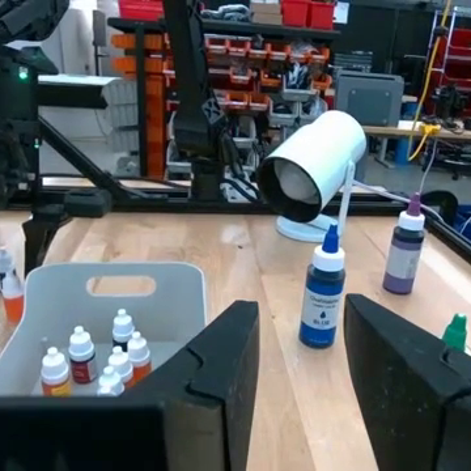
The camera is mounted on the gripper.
Query: Suppose a fan blew on the bottle @ column 327, row 274 from the side that faces away from the centre of the picture. Which way would it get pushed, left or right?
Result: left
Query: A shout from the camera bounces off each object. Which of the bottle @ column 327, row 274 or the white lamp sends its echo back quicker?
Result: the bottle
Query: Pulled directly away from the camera, would the bottle @ column 327, row 274 lead the way ahead of the white lamp?
Result: no
